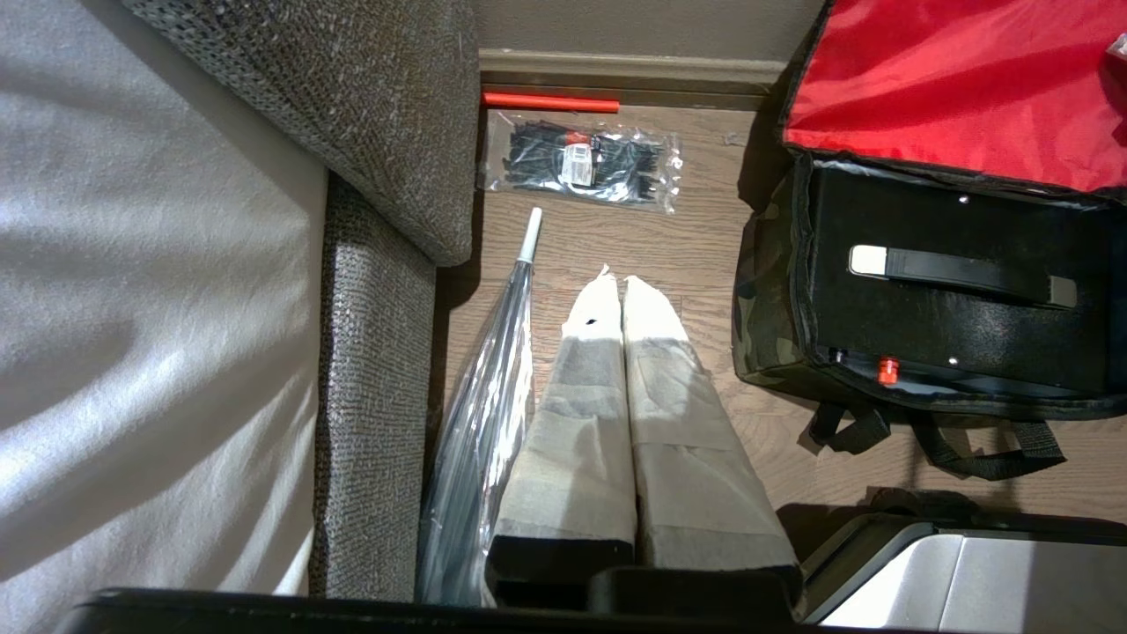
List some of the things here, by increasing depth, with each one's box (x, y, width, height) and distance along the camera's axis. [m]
1. white blanket: [0, 0, 326, 632]; 0.198 m
2. gray fabric sofa: [123, 0, 356, 601]; 0.299 m
3. camouflage bag: [732, 0, 395, 480]; 0.537 m
4. clear plastic umbrella: [416, 208, 125, 398]; 0.606 m
5. black cable tie pack: [481, 110, 200, 104]; 0.698 m
6. red stick: [482, 92, 137, 22]; 0.705 m

